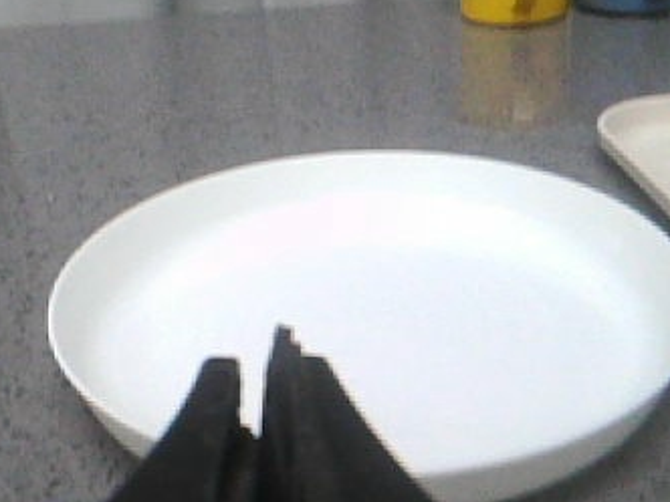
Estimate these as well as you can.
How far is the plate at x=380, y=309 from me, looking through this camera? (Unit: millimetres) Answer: 314
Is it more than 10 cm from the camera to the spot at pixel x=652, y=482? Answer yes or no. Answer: Yes.
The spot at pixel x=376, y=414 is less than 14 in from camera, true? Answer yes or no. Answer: Yes.
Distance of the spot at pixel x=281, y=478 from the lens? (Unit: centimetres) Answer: 10.2
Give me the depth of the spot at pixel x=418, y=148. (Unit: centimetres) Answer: 44.5
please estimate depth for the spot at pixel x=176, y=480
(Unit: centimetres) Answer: 8.9
